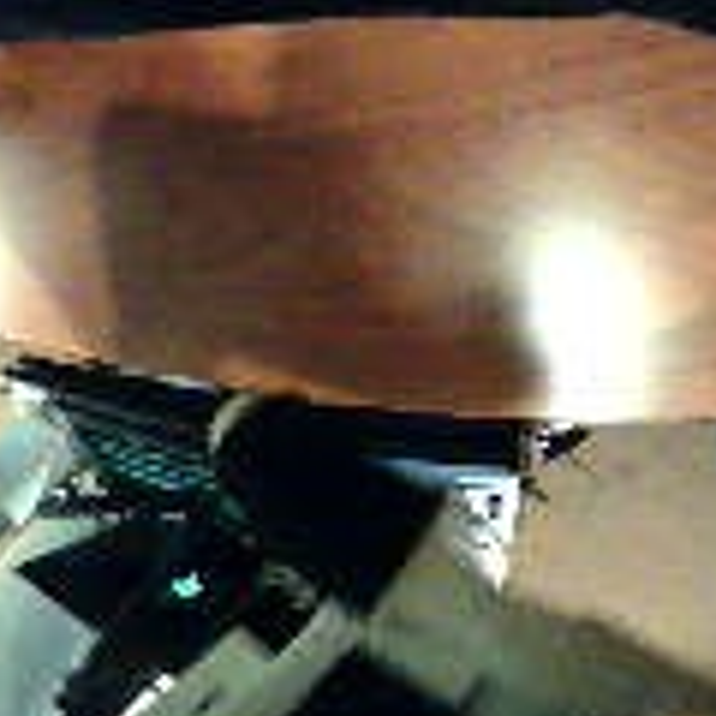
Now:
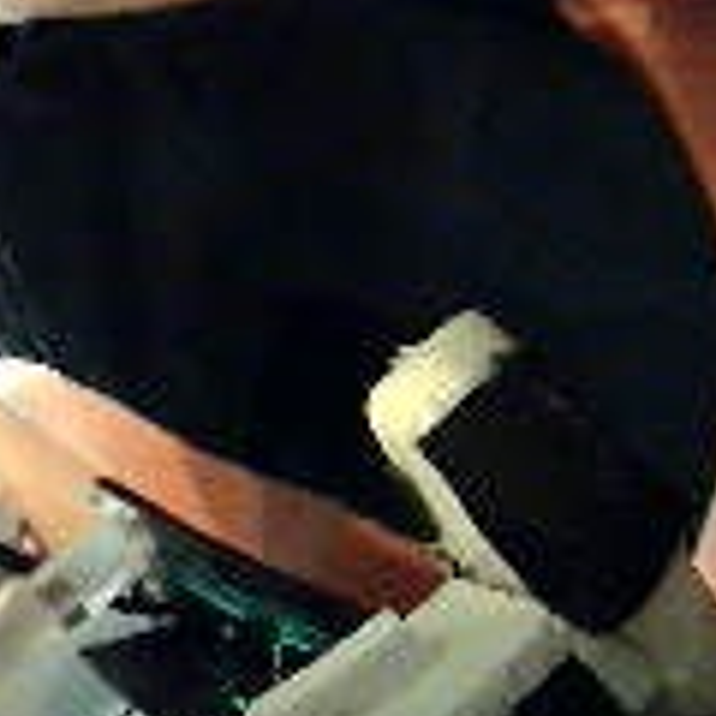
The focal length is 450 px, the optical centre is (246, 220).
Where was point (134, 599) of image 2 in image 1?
[66, 498]
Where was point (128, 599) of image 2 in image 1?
[58, 499]
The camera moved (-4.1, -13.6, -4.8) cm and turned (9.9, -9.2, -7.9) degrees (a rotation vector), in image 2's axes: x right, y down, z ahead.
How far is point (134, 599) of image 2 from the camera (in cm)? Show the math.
In image 1: (66, 498)
Lens distortion: too large to triangulate
Depth by eye ≈ 53.9 cm
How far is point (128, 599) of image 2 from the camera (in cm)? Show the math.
In image 1: (58, 499)
Lens distortion: too large to triangulate
Depth by eye ≈ 53.4 cm
